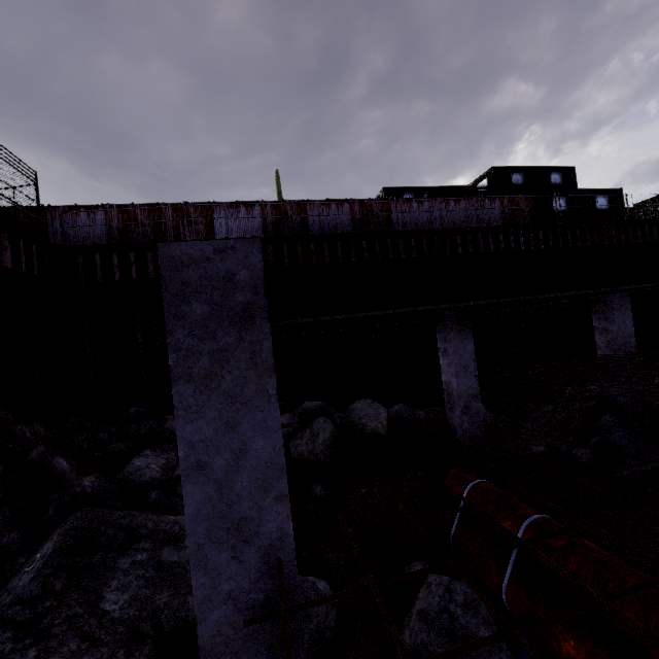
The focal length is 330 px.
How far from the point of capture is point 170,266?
77.4 inches

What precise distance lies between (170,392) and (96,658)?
8.05 meters

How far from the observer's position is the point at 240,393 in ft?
6.61

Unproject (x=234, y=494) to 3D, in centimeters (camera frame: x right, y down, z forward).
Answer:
(-57, 99, 198)

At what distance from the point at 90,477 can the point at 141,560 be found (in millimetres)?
2138

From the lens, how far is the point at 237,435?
2.00 m

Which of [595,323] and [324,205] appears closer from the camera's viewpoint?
[595,323]

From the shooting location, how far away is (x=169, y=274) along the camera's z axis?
6.44ft

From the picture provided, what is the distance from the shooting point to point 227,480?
1975 millimetres

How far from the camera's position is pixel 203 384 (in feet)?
6.47

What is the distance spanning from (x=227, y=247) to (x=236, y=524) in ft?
5.51

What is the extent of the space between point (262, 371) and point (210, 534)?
1.00 metres

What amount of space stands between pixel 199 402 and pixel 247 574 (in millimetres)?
1071

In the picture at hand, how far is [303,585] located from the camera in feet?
14.8

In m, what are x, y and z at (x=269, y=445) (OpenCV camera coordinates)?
(-0.37, 0.72, 2.04)

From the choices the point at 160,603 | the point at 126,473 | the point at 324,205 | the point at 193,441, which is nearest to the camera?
the point at 193,441

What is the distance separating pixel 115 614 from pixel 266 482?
3787mm

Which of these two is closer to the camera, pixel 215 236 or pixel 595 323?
pixel 595 323

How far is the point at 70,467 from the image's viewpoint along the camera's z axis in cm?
650

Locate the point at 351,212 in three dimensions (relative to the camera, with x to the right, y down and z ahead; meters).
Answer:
(1.01, -5.34, 15.05)

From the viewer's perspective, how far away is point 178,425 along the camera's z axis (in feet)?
6.34

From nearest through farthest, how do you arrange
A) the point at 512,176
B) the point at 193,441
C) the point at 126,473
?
the point at 193,441
the point at 126,473
the point at 512,176

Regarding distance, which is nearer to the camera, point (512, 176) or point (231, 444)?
point (231, 444)
